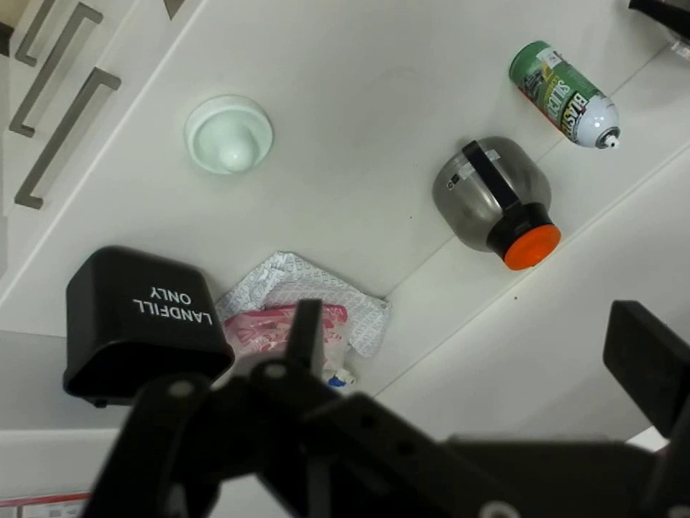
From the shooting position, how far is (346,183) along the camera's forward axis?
30.81 inches

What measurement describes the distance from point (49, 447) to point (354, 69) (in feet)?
2.050

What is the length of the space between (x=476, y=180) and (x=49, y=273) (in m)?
0.593

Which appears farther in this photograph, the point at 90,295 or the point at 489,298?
the point at 489,298

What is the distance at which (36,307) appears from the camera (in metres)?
0.746

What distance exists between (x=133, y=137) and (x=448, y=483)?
1.978 feet

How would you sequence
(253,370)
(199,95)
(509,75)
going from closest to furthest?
(253,370), (199,95), (509,75)

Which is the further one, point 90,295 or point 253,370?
point 90,295

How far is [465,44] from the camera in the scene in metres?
0.671

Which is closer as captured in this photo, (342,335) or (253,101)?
(253,101)

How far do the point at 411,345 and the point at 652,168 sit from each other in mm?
510

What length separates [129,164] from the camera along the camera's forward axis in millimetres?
622

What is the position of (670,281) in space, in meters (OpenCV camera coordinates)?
(0.470, 0.033, 0.745)

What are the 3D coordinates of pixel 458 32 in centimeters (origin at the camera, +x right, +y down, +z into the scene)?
(14.2, -28.2, 65.4)

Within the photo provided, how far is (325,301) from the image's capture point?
3.033 feet

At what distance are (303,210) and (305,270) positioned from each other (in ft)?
0.373

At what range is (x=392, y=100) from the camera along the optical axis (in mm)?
694

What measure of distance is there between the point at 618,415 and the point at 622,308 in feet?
2.338

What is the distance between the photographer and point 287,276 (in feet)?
2.759

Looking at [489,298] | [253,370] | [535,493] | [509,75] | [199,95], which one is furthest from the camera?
[489,298]

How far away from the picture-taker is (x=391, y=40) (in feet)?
2.053

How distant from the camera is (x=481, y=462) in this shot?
0.088 metres

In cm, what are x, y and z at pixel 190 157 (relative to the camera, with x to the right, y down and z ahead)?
(-18.7, -12.2, 64.5)
